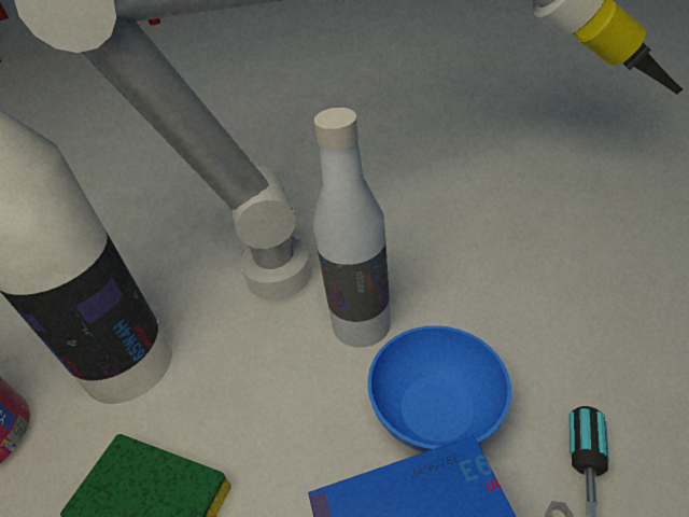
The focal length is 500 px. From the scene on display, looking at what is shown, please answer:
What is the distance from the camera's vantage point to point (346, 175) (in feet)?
1.214

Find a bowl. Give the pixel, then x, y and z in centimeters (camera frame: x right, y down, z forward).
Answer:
(438,388), at (8.4, 11.5, 44.7)

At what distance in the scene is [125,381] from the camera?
18.06 inches

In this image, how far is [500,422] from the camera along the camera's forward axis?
375mm

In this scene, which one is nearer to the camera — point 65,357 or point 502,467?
point 502,467

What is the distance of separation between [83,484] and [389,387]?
0.257 metres

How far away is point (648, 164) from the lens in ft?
2.141

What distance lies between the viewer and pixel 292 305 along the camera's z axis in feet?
1.777

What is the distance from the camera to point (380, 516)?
1.015 ft

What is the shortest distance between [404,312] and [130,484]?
0.287 meters

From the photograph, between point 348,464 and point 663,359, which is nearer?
point 348,464

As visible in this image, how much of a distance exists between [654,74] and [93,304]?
575 mm

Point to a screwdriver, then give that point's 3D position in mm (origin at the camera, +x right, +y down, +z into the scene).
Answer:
(589,450), at (182, 143, 373)

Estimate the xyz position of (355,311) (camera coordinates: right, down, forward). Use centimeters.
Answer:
(1.0, 4.8, 45.5)

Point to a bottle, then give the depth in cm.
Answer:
(350, 236), 39.4 cm

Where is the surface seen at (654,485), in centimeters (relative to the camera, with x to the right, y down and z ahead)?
(23.1, 16.9, 37.5)

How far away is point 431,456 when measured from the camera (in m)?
0.333

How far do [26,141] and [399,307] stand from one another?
0.353 meters

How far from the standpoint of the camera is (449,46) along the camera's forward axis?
38.69 inches

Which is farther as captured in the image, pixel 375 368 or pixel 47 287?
pixel 375 368
